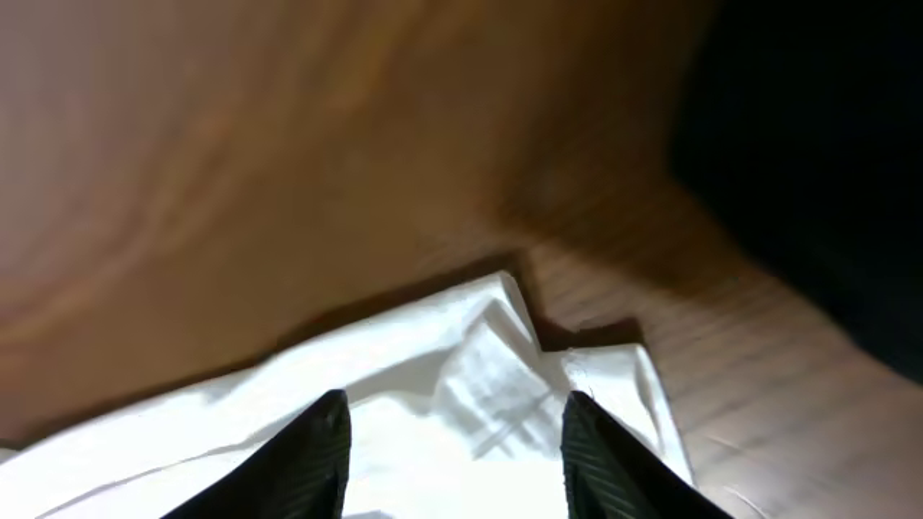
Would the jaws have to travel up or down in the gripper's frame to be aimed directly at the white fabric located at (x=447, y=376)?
down
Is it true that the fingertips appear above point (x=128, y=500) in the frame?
yes
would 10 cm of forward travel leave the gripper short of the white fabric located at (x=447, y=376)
no
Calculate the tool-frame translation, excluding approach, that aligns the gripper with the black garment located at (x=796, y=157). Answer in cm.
8.0 to the right and 4.7 up
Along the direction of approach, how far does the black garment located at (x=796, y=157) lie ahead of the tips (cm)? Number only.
3.8
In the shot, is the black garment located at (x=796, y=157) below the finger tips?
no
